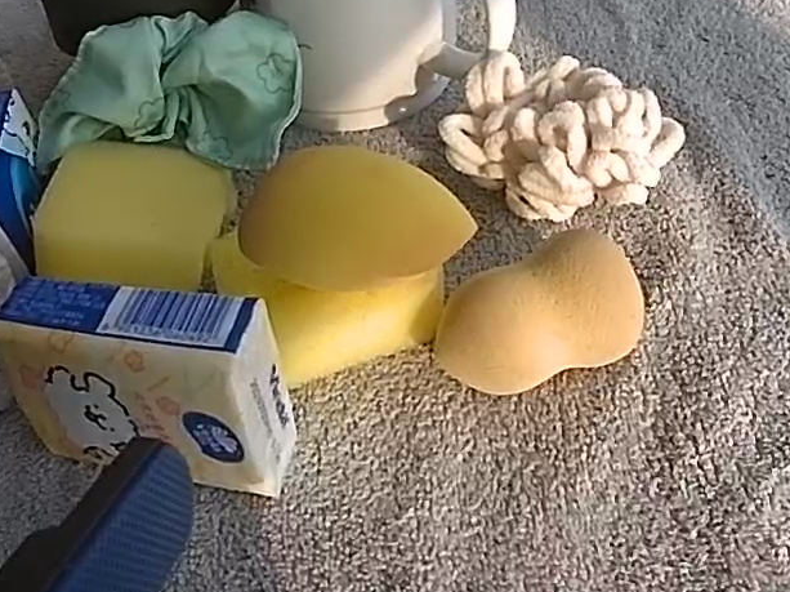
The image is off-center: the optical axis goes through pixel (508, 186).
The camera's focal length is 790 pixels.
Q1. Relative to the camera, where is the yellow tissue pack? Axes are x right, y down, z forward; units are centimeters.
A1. (-8.5, 3.8, 16.9)

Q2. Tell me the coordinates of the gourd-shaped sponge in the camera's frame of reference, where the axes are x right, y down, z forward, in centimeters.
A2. (0.8, 2.5, 20.8)

